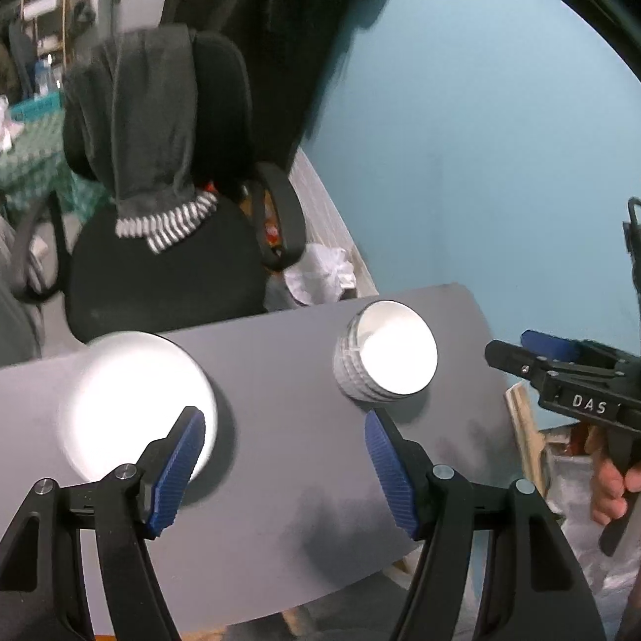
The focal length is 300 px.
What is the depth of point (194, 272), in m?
0.604
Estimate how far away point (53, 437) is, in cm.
24.3
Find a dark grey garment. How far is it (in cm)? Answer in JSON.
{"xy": [132, 96], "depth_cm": 41.4}
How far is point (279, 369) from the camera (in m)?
0.340
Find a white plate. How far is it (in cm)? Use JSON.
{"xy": [135, 381], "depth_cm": 27.9}
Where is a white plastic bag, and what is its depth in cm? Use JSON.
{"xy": [319, 279], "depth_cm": 81.4}
